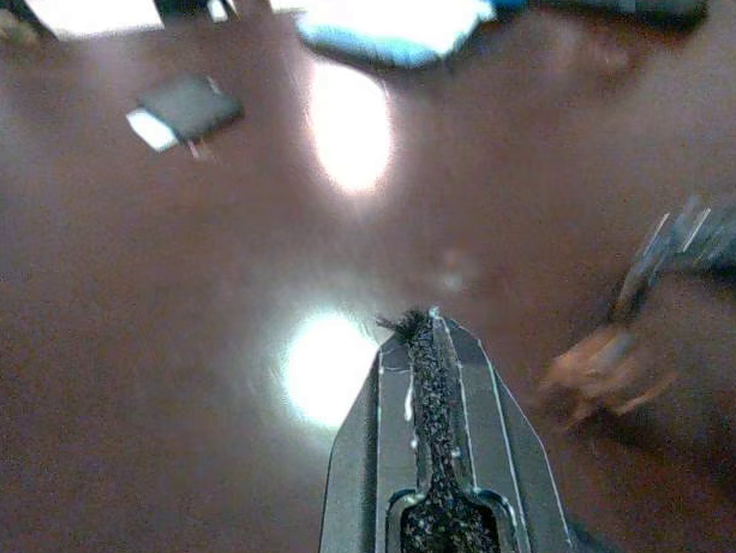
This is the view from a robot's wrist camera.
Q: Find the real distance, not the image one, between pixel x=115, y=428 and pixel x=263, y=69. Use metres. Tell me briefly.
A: 0.333 m
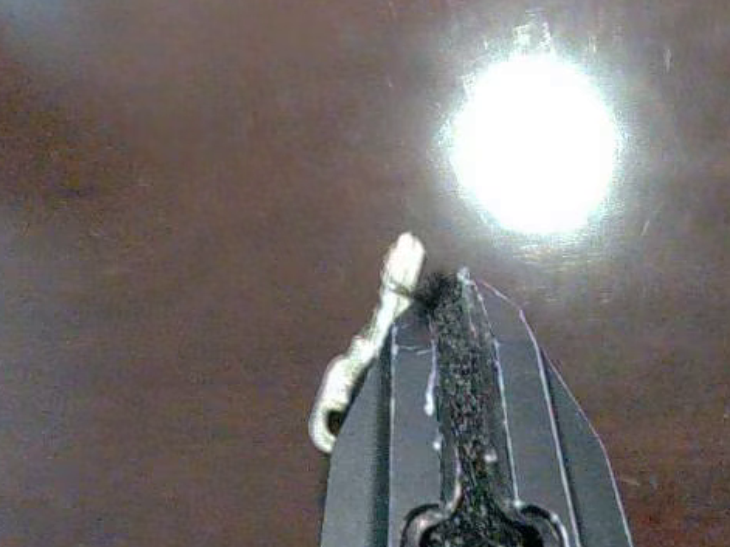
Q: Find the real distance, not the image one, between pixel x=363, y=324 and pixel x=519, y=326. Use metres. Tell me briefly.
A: 0.029 m
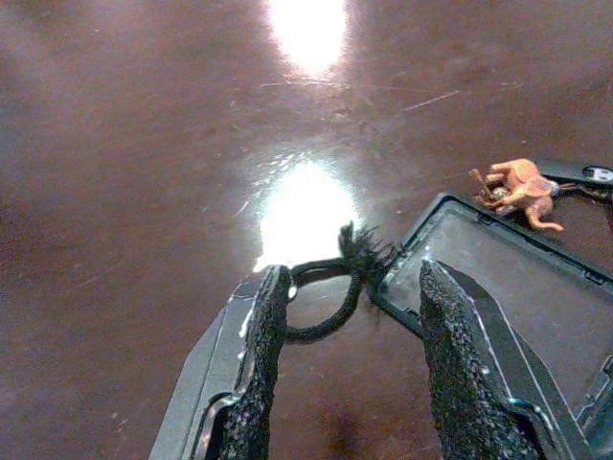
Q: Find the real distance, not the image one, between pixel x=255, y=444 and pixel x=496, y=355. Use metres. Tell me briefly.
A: 0.046 m
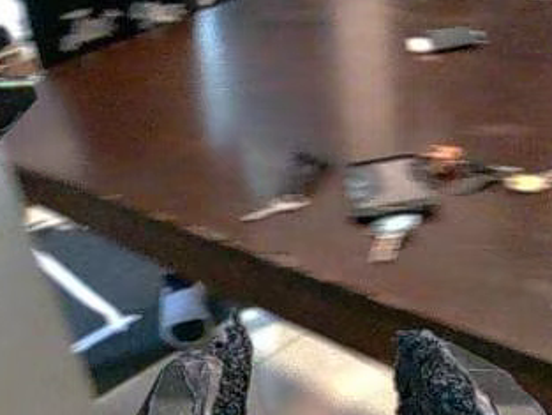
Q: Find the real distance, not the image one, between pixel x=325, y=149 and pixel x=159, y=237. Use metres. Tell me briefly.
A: 0.165 m
